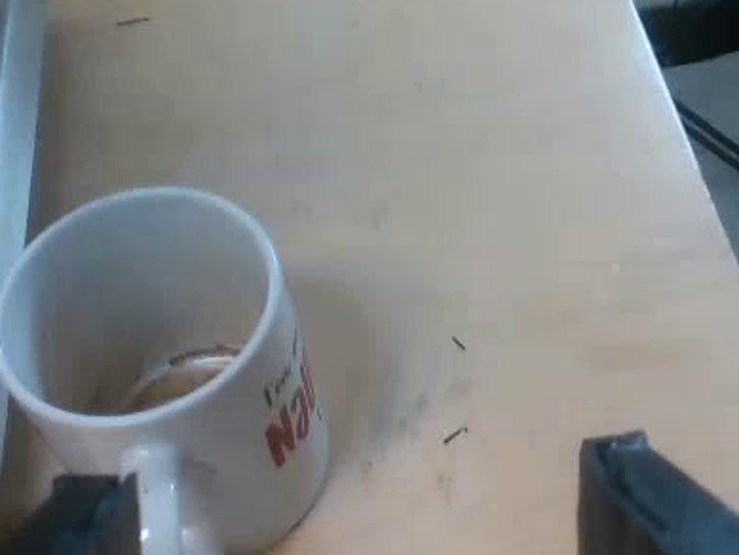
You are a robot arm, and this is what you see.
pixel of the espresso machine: espresso machine not found
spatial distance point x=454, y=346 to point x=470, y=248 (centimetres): 5
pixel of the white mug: x=154, y=375
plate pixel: no plate in this image
